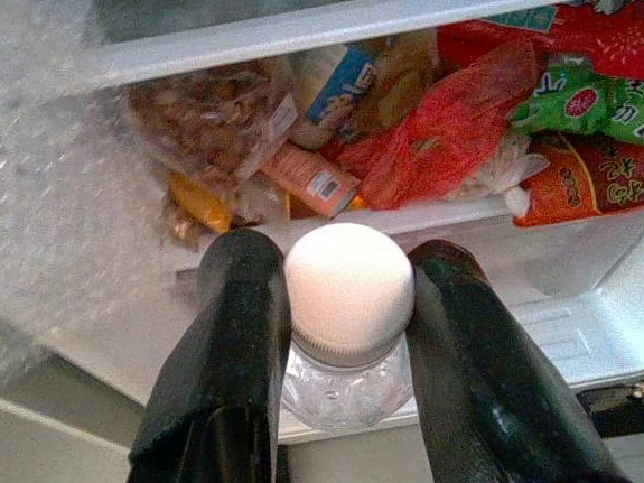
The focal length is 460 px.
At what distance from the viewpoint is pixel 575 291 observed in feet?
2.26

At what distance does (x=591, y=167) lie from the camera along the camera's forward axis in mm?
437

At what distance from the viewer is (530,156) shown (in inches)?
16.65

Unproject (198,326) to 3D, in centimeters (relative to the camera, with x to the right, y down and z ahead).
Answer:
(-1.8, 1.2, 6.7)

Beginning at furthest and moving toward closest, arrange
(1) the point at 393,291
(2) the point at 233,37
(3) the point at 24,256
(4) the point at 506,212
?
(4) the point at 506,212
(2) the point at 233,37
(3) the point at 24,256
(1) the point at 393,291

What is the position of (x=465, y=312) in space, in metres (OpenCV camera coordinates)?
(0.022, 0.011, 0.072)

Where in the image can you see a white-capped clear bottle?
[348,299]

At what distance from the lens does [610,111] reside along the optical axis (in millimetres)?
404

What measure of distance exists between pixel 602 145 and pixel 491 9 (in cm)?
22.6

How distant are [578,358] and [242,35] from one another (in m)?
0.62

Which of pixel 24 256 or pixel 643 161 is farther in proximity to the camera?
pixel 643 161

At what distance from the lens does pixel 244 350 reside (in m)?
0.06

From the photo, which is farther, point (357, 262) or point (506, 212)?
point (506, 212)

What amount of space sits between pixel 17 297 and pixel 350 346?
0.21 metres

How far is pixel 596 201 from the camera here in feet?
1.44

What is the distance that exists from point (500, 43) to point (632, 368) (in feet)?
1.66

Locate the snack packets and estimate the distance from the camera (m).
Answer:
[442, 132], 0.409 m

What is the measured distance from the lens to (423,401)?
0.280 feet

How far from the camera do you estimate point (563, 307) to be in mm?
691
